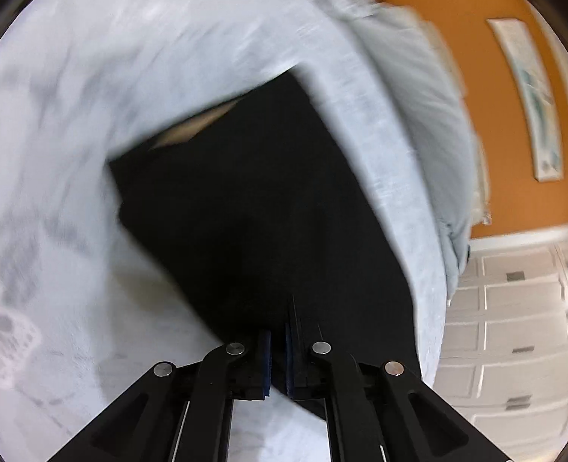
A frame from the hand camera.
Judging by eye, the point at (236, 274) is 4.9 inches from the camera.
The black pants at (248, 217) have a depth from the camera of 5.3 inches.
Given the point at (193, 342) and the point at (430, 353), the farther one from the lens is the point at (430, 353).
The direct distance between the point at (249, 358) and the black pants at (248, 217) works out to 3.2 inches.
Out of the point at (298, 352) and the point at (347, 313), closest to the camera is the point at (298, 352).
Comparing the point at (249, 358) and the point at (155, 134), the smaller distance from the camera belongs to the point at (249, 358).
As the crow flies, the point at (155, 134) to the point at (193, 342) is 4.5 inches.
